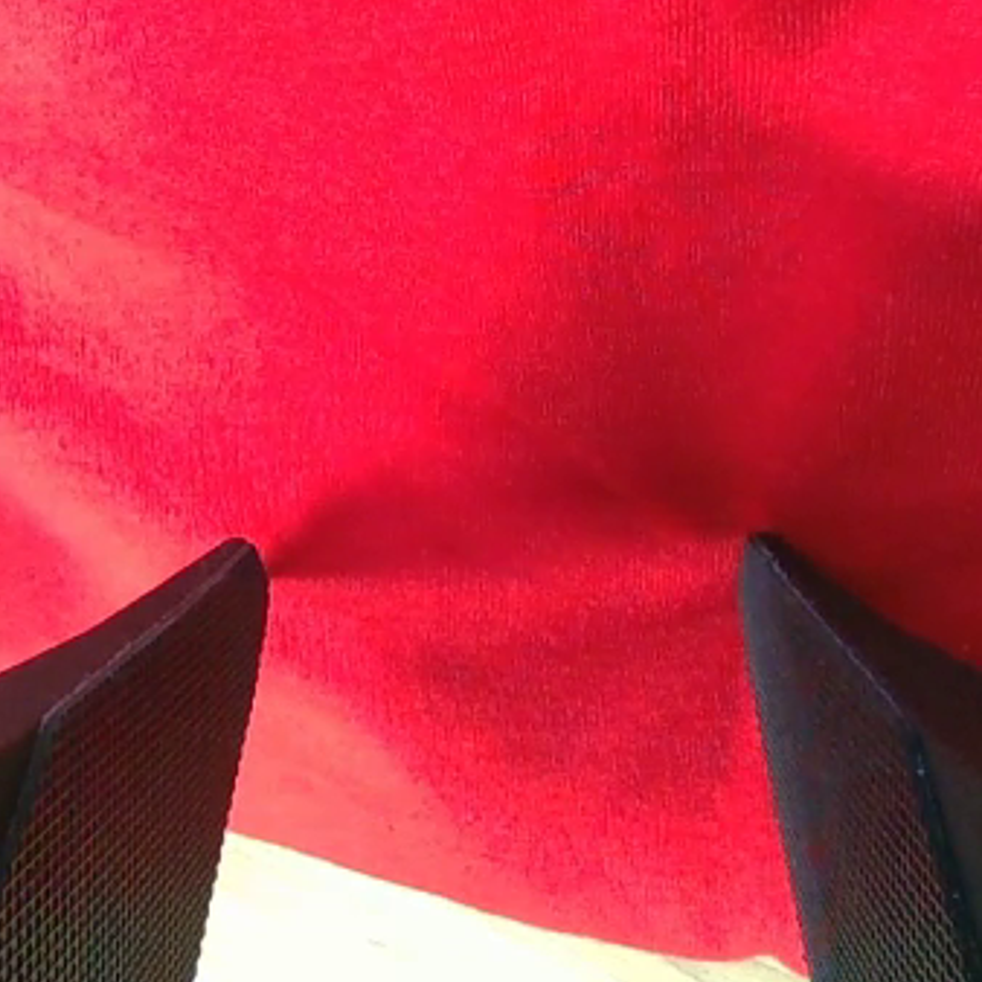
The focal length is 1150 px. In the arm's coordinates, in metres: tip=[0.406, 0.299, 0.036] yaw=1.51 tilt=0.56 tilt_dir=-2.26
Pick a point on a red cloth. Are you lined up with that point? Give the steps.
Red cloth: pixel (480, 158)
Where the gripper would land: (500, 555)
Error right in the picture ~ 0.000 m
Error up in the picture ~ 0.054 m
Picture right, in the arm's axes = (cos(yaw), sin(yaw)) = (cos(1.51), sin(1.51)) = (0.061, 0.998)
Picture up, in the arm's axes = (-sin(yaw), cos(yaw)) = (-0.998, 0.061)
Move = error right * picture right + error up * picture up = 0.000 * (0.061, 0.998) + 0.054 * (-0.998, 0.061) = (-0.054, 0.003) m
New position = tip + move = (0.406, 0.299) + (-0.054, 0.003) = (0.352, 0.302) m
Length of the move = sqrt((-0.054)**2 + 0.003**2) = 0.054 m
Lined up (within 0.02 m)? 0.054 >= 0.02, so no
